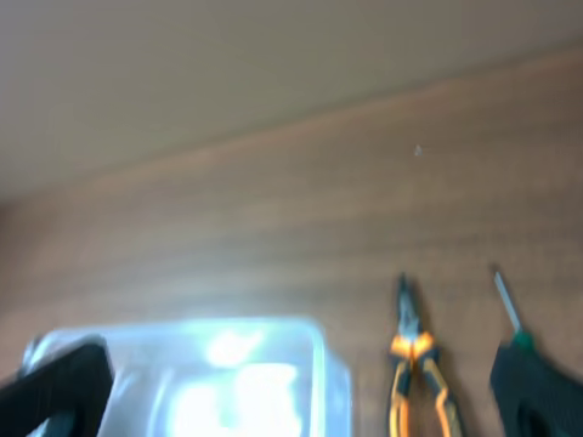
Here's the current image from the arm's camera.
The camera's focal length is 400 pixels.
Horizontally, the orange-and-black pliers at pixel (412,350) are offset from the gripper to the right.
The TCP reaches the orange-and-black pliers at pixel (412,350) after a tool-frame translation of 8.8 centimetres right, 15.9 centimetres down and 17.3 centimetres forward.
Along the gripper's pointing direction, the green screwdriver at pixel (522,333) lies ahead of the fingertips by 16.6 centimetres.
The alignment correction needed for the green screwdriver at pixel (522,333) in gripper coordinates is 16.8 centimetres right and 13.5 centimetres down.
